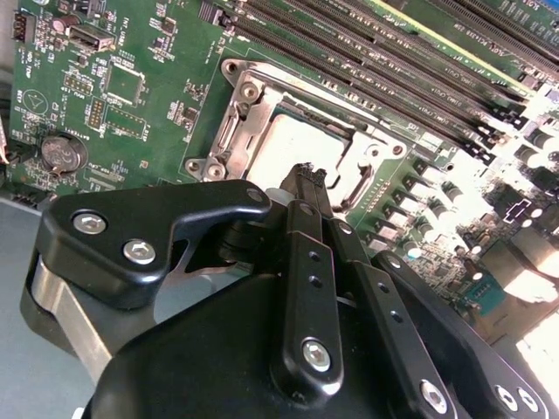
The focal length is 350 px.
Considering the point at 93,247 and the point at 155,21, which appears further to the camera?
the point at 155,21

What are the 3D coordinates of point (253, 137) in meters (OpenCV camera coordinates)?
(-0.013, -0.035, 0.173)

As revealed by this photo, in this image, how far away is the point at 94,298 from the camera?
7.0 centimetres

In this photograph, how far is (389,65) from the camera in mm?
158

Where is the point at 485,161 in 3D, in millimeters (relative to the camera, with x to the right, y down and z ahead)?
(101, -23, 167)

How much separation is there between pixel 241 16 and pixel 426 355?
14.6cm

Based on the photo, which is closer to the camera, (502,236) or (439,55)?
(439,55)

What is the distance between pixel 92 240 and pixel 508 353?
0.235m

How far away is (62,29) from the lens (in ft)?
0.477

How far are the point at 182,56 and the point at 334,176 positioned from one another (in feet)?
0.312

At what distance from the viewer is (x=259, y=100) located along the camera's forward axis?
167 millimetres

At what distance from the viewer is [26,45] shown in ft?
0.529

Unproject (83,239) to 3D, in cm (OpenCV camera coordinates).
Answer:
(-3.9, 0.6, 6.8)

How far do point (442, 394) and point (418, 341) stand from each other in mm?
13

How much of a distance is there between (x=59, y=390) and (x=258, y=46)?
0.548ft

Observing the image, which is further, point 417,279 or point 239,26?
point 239,26

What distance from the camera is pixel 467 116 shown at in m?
0.169

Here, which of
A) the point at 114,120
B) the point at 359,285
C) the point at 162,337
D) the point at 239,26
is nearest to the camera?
the point at 162,337

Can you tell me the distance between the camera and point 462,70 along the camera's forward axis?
0.158 metres

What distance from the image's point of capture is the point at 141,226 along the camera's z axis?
0.258 ft

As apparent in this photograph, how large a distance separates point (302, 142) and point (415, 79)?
6.0cm

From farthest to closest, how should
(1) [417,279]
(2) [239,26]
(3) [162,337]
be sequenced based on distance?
(2) [239,26]
(1) [417,279]
(3) [162,337]

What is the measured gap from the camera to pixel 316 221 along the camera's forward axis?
4.70 inches
